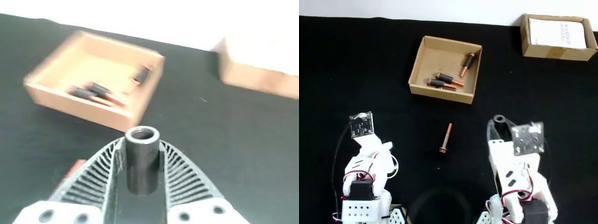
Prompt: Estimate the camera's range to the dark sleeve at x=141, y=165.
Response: 119 millimeters

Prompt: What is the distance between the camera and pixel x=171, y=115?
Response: 349 millimeters

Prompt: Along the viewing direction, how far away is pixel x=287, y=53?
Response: 426 millimeters

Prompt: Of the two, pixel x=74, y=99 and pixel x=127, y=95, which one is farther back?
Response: Pixel x=127, y=95

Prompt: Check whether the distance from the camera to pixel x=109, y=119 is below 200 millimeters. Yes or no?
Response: No

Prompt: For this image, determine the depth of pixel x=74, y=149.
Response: 297 millimeters

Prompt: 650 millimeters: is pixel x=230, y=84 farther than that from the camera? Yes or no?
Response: No

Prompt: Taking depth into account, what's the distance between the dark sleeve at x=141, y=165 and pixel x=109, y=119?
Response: 195 millimeters

